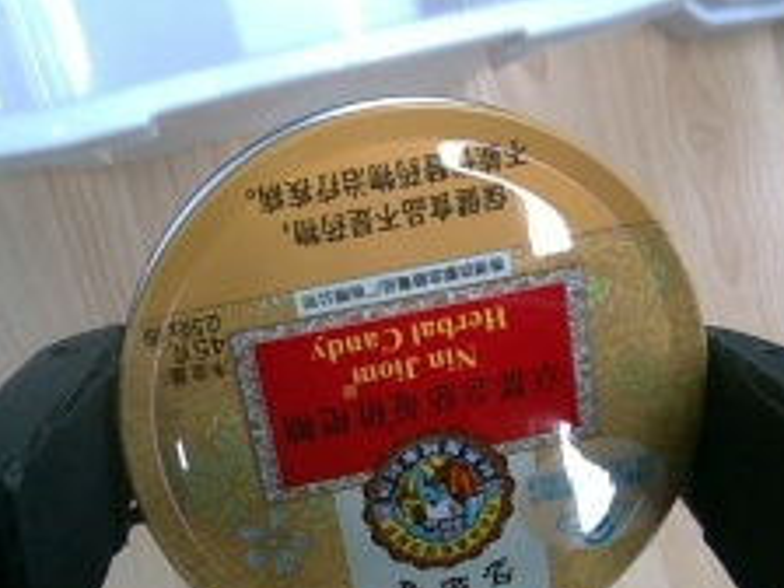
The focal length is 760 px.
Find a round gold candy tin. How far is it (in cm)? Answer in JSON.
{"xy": [414, 358], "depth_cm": 8.4}
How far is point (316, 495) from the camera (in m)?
0.086
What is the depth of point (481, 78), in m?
0.269
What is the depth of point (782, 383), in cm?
8.1
